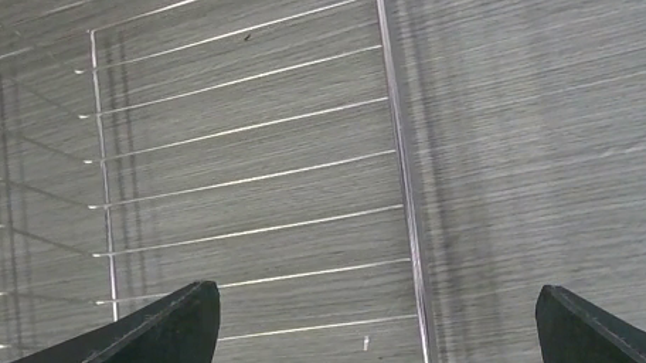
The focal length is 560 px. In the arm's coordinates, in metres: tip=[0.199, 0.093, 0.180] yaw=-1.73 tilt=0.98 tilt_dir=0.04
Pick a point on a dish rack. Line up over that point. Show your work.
Dish rack: at (153, 125)
Where the gripper would land: (466, 285)
Offset right in the picture: about -0.208 m
Offset up in the picture: about 0.105 m
Picture right, in the arm's axes = (cos(yaw), sin(yaw)) = (cos(-1.73), sin(-1.73)) = (-0.159, -0.987)
Picture up, in the arm's axes = (-sin(yaw), cos(yaw)) = (0.987, -0.159)
Move = offset right * picture right + offset up * picture up = -0.208 * (-0.159, -0.987) + 0.105 * (0.987, -0.159) = (0.137, 0.189) m
Goal = tip + move = (0.199, 0.093) + (0.137, 0.189) = (0.336, 0.282) m
Distance to move = sqrt(0.137^2 + 0.189^2) = 0.233 m
Lined up to begin with (within 0.02 m)? 0.233 >= 0.02, so no
